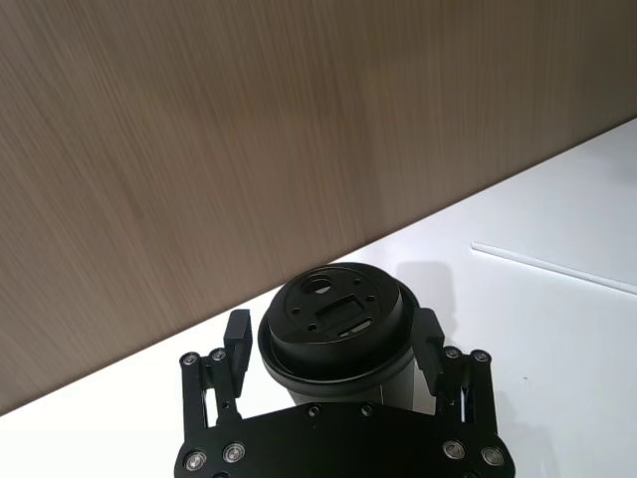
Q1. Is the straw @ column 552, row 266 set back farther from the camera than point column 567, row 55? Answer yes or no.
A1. No.

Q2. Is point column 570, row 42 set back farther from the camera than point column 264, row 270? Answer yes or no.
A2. Yes.

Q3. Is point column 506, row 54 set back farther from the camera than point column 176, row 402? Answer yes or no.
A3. Yes.

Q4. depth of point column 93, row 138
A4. 298 mm.

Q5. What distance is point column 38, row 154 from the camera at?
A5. 286 mm.

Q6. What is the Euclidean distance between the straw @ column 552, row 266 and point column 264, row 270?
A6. 277 mm.

